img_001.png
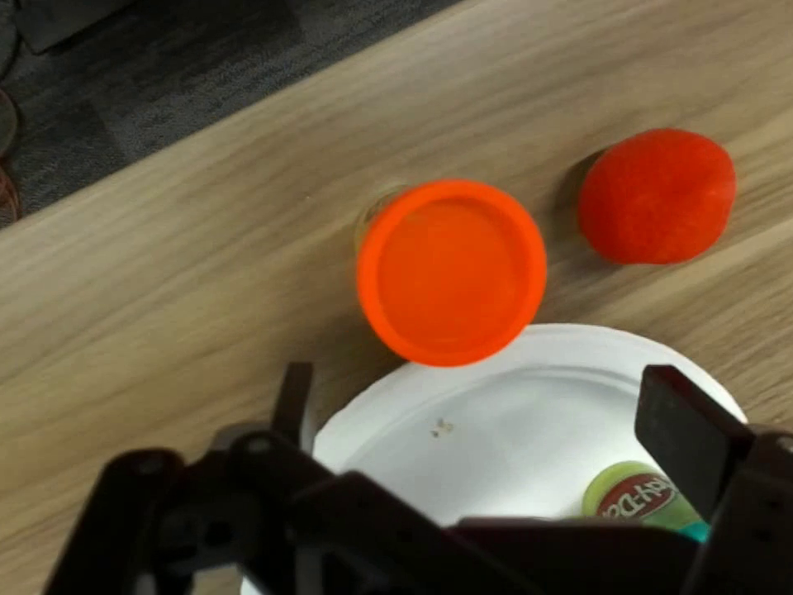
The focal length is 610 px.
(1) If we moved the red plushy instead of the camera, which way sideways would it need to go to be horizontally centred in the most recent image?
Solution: Left
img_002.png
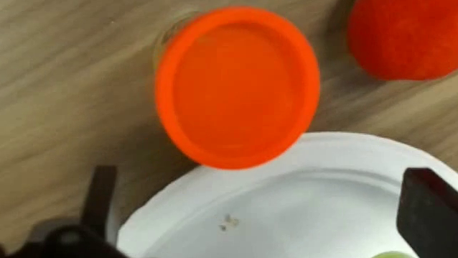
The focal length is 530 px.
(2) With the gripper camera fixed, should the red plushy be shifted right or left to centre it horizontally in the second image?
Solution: Left
